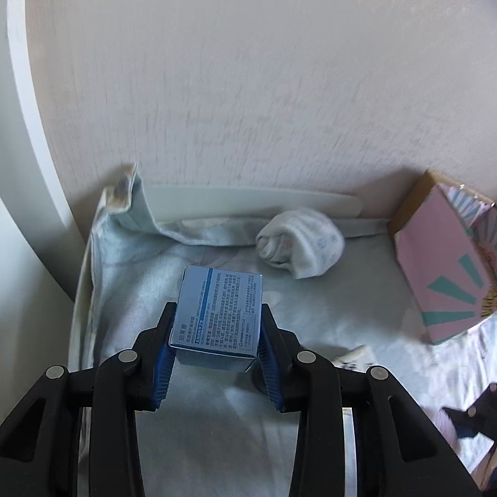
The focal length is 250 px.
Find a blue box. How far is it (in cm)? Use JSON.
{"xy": [219, 314], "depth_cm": 10.2}
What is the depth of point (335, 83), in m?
0.145
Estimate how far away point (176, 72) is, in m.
0.149
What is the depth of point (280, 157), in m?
0.207
